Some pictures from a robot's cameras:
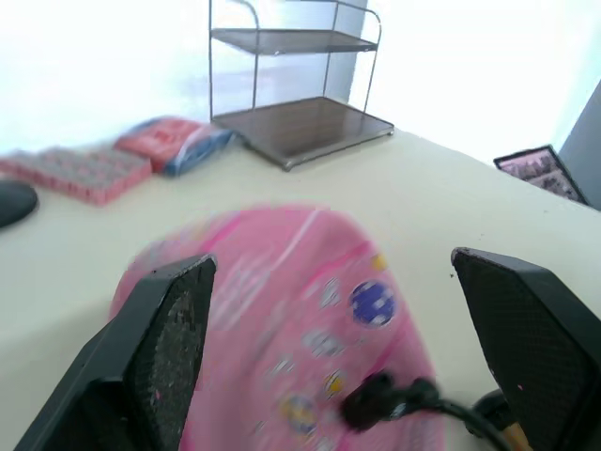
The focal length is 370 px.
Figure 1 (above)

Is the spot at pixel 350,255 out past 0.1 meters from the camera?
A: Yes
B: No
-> A: Yes
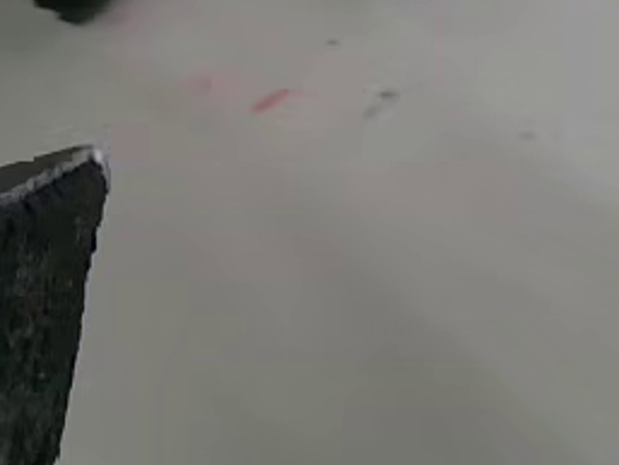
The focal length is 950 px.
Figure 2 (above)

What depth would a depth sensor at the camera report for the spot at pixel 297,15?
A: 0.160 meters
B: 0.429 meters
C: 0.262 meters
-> C: 0.262 meters
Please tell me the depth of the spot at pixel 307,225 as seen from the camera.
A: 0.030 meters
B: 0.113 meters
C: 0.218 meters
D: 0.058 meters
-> C: 0.218 meters
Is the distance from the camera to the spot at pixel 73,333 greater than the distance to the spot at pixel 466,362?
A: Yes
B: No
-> B: No
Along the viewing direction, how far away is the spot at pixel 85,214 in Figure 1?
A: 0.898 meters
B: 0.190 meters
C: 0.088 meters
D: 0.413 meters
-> D: 0.413 meters
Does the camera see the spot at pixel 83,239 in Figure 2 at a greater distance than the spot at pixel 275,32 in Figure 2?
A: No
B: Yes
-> A: No
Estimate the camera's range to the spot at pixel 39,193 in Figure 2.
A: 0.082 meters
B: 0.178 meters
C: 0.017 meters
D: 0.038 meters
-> A: 0.082 meters
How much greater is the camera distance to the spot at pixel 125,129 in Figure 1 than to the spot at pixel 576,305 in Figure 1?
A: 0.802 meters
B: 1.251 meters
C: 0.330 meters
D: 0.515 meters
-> D: 0.515 meters
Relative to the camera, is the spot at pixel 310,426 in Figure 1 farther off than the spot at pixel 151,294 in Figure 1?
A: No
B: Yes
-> B: Yes
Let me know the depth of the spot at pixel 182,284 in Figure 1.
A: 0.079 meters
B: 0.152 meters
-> A: 0.079 meters
